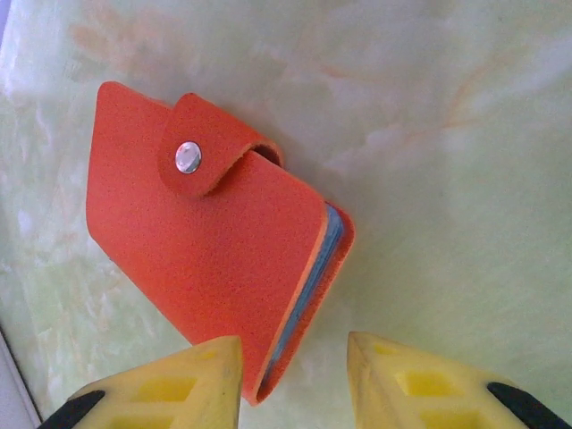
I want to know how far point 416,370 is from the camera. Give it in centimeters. 7.1 cm.
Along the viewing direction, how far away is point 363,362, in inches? 3.0 in.
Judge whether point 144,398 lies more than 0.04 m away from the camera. Yes.
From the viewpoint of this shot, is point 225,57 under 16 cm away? Yes.
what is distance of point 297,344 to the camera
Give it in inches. 4.4 in.
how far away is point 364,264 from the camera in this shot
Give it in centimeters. 9.9 cm.
